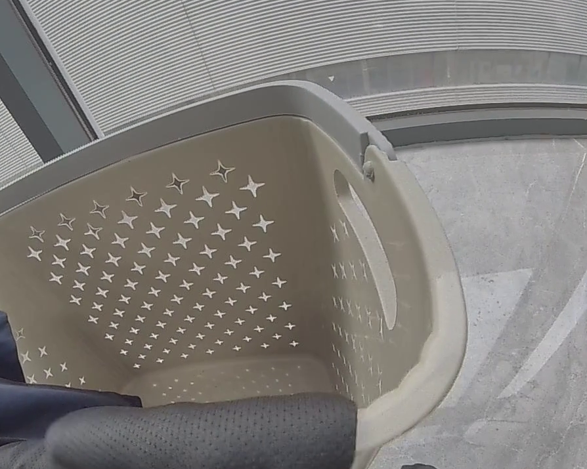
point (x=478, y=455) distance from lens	13.4 inches
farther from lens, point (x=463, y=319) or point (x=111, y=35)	point (x=111, y=35)
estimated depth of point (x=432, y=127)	34.4 inches
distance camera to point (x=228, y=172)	11.3 inches
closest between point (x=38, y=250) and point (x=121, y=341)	point (x=38, y=250)
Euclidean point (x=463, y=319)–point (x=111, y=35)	36.1 inches
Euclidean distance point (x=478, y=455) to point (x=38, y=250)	22.0 inches
